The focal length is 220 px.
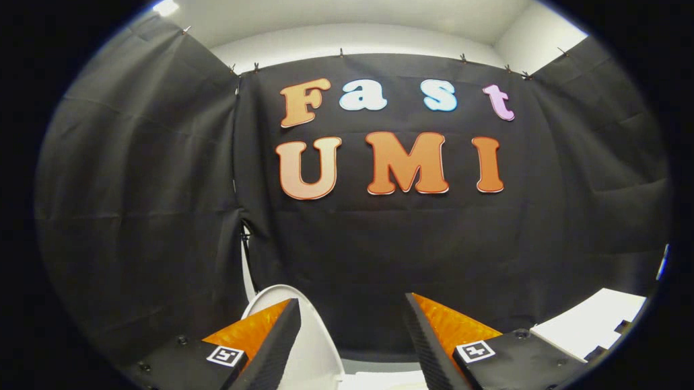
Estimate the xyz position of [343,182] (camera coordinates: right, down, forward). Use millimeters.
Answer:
(-17, -70, 1069)

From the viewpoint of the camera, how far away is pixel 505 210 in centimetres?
91.7

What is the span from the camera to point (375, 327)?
40.04 inches

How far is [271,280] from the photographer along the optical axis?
1.22 m

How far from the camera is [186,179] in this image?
84.1 centimetres

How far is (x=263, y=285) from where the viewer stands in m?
1.20

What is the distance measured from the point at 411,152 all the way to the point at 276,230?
86.4 centimetres

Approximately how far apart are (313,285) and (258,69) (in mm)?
1725

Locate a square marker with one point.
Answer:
(225, 356)

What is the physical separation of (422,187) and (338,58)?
1.13 m

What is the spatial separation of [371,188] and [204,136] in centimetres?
94.7

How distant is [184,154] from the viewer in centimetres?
83.4

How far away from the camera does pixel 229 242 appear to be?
104.5cm

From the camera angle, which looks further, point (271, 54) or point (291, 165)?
point (271, 54)

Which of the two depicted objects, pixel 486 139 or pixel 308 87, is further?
pixel 308 87

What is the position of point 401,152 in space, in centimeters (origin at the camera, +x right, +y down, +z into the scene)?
(26.2, -23.7, 103.1)

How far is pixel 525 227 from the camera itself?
0.88m
